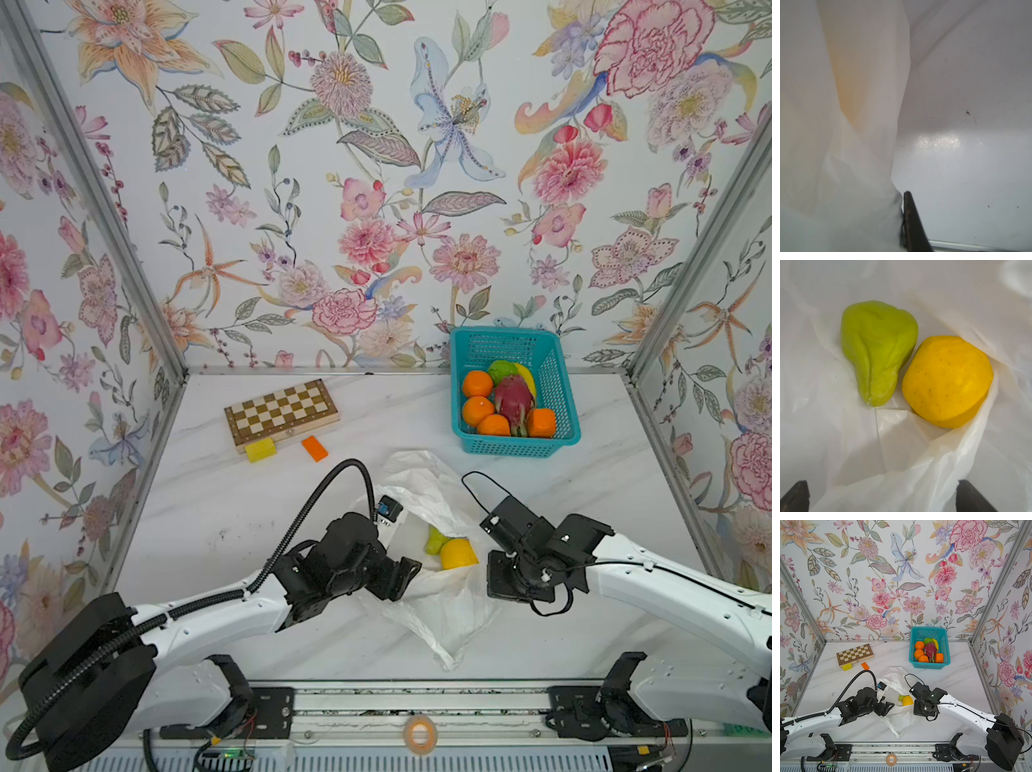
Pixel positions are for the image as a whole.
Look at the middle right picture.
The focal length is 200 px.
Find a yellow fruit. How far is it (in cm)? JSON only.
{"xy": [945, 384], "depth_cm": 15.8}
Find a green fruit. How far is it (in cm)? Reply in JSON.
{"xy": [878, 351], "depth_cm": 15.8}
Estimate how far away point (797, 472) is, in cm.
16.0
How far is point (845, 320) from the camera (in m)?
0.17
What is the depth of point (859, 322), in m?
0.16
